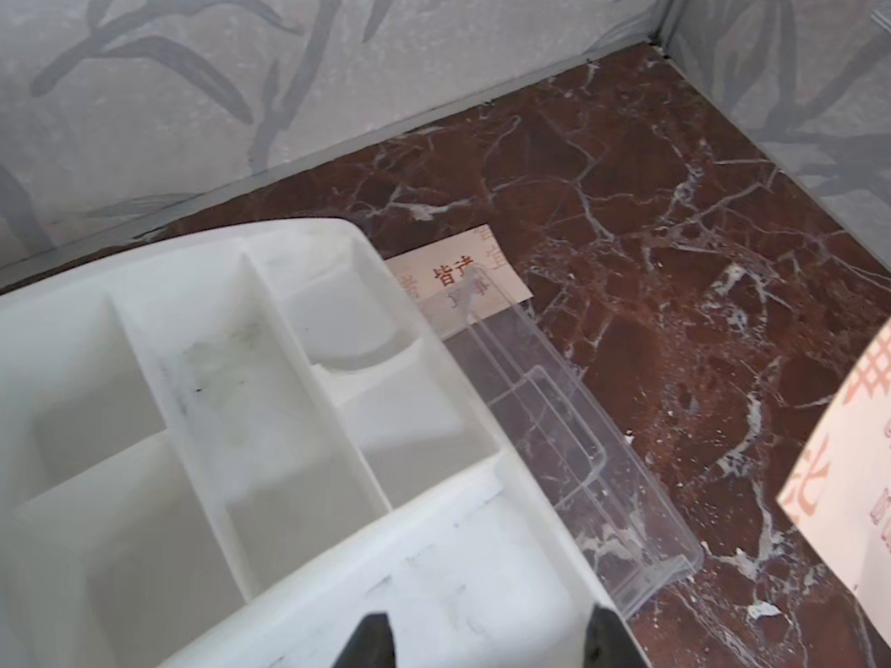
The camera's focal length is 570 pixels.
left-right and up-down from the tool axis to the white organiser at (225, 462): Left by 113 millimetres, then down by 74 millimetres.
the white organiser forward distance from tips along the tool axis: 128 millimetres.
